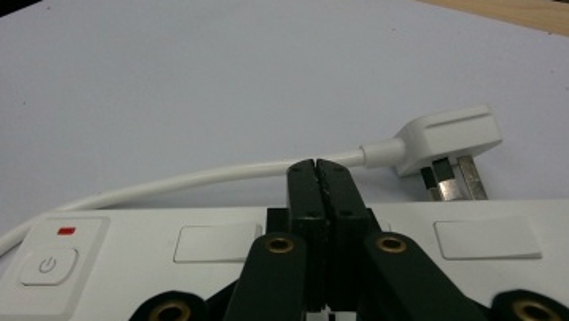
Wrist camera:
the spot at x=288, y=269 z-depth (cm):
6
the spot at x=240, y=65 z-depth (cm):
24
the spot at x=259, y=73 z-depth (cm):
23
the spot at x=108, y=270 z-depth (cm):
12
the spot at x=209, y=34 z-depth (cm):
27
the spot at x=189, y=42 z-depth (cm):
27
